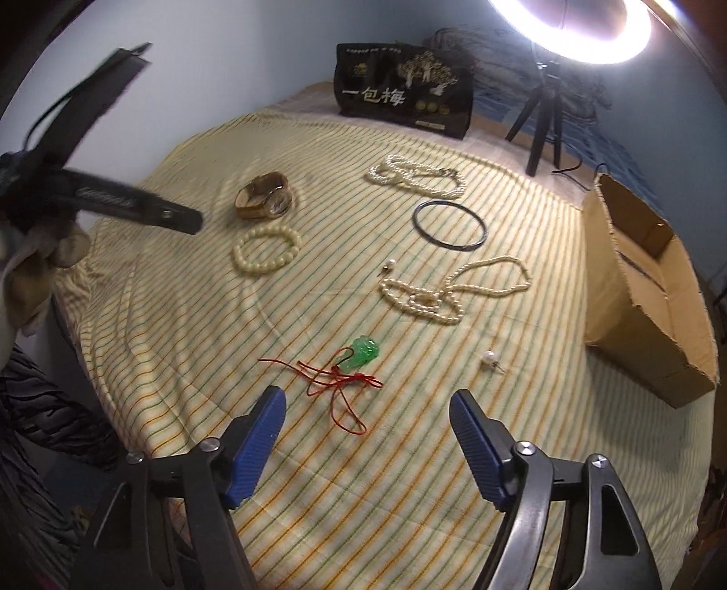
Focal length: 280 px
From this vantage point, how far off is pixel (375, 332)? Answer: 0.186 m
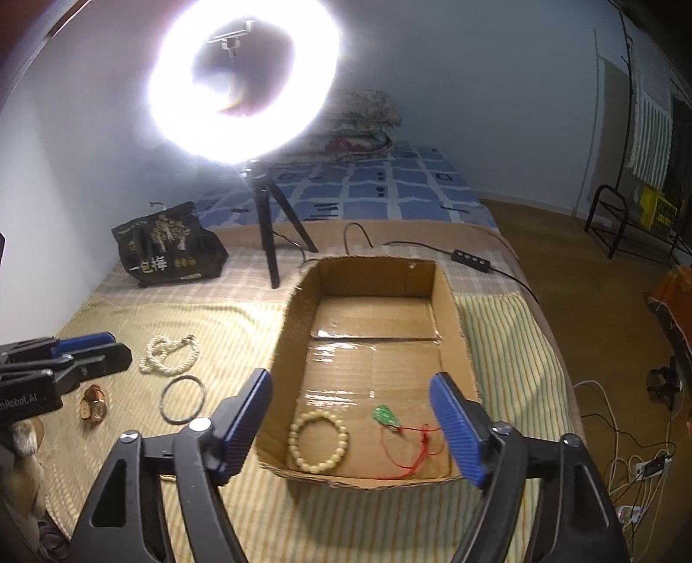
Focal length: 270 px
From this vantage point, how far off is pixel (212, 329)? Answer: 0.353 m
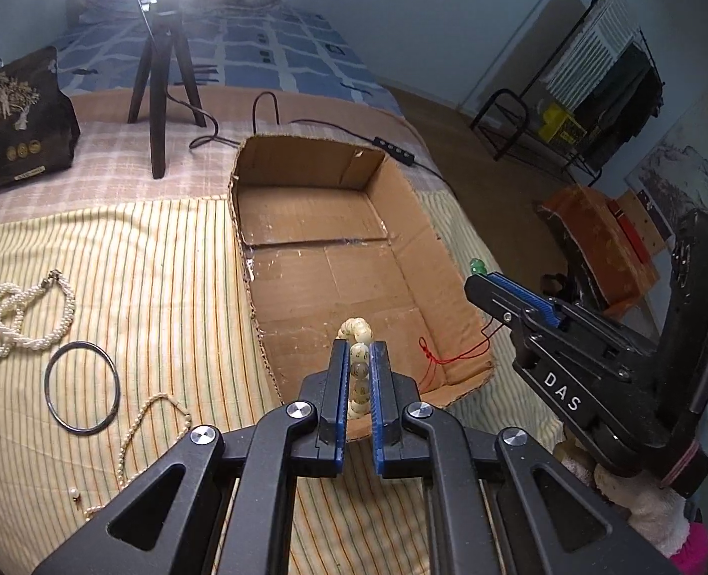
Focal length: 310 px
From this vantage point, how far off is pixel (323, 464)? Answer: 0.068 m
